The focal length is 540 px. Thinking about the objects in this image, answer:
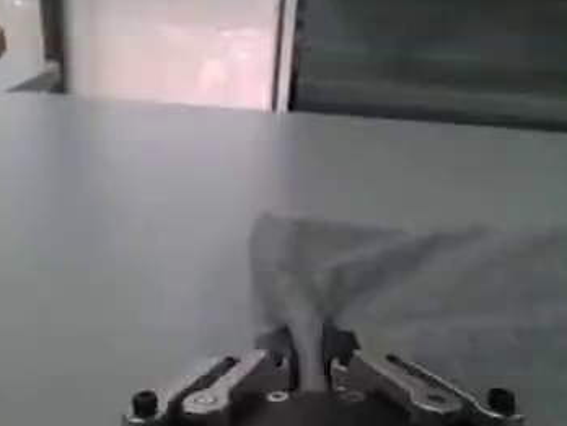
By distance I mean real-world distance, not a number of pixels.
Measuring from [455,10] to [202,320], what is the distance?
4.753 feet

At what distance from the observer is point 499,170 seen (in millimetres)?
464

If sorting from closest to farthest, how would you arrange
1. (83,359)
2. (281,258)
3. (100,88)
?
(83,359) < (281,258) < (100,88)

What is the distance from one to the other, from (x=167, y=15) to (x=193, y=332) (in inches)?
63.07

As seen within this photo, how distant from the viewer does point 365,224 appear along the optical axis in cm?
34.0

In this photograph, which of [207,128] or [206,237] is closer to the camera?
[206,237]

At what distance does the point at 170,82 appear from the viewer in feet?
5.712

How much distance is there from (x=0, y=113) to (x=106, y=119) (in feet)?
0.306

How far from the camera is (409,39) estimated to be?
1.485 metres

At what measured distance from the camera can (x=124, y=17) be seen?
5.439 ft

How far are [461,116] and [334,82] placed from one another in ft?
1.840

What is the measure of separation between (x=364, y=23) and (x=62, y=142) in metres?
1.204

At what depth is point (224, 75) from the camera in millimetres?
1734

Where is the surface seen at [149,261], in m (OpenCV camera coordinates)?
(-0.070, 0.025, 0.279)

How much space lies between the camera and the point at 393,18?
1.460m

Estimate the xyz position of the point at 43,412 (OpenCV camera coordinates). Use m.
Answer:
(-0.084, 0.069, 0.185)

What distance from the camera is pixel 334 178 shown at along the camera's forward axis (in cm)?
40.9

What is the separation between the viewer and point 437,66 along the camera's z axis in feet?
4.334

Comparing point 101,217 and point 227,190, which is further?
point 227,190

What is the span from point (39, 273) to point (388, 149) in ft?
1.054

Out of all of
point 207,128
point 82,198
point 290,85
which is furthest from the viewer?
point 290,85

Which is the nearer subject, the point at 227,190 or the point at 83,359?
the point at 83,359

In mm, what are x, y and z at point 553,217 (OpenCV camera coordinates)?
(193, 3, 388)
